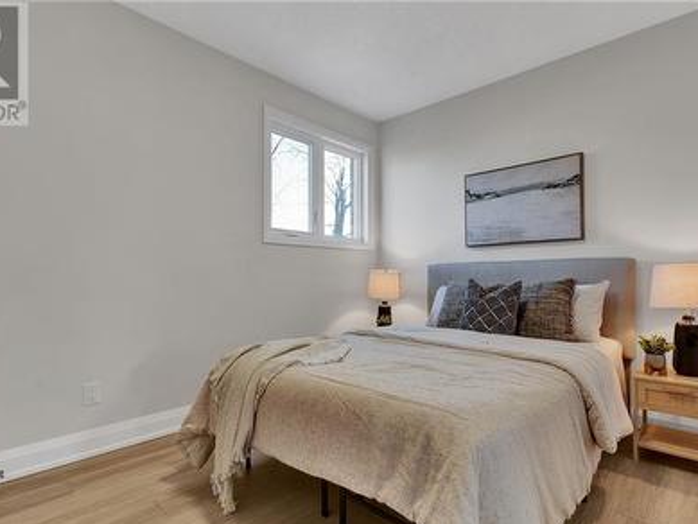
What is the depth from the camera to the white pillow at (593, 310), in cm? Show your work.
Opposite edges: (593, 282), (582, 341)
True size across the view: about 36.9 cm
Size in pixels = sqrt((593 - 582)^2 + (341 - 282)^2) = 60 px
Focal length: about 390 px
Depth = focal length * true size / size in pixels = 390 * 36.9 / 60 = 239.8 cm
